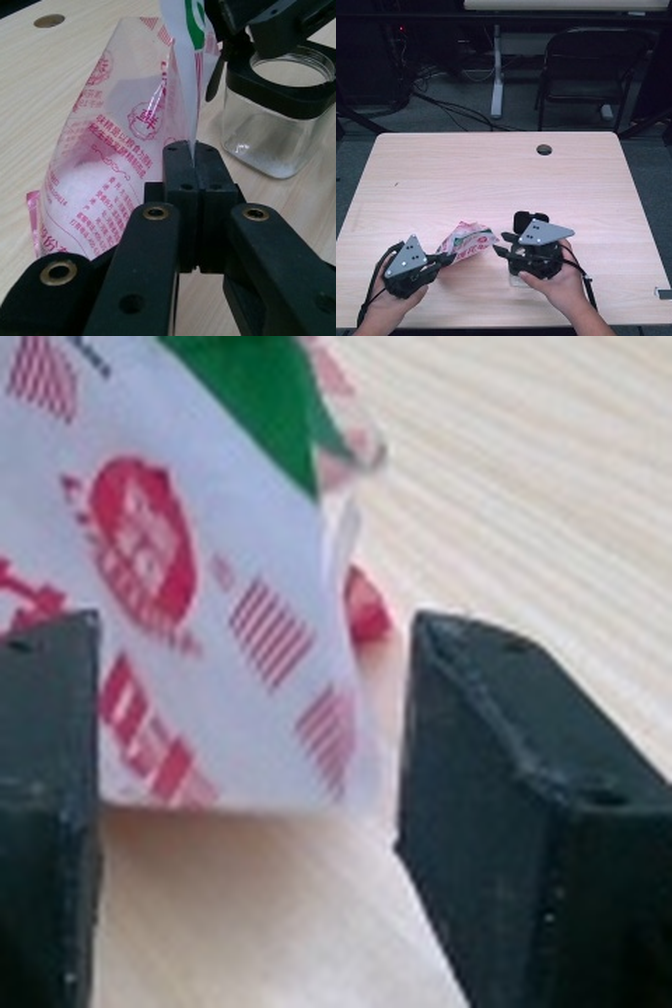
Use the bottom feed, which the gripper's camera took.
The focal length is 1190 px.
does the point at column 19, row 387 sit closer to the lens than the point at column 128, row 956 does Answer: Yes
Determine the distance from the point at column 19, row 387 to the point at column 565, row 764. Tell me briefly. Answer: It's about 94 millimeters.
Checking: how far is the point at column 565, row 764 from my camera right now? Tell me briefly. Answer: Close to 82 millimeters.
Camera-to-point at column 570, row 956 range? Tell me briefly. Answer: Close to 80 millimeters.
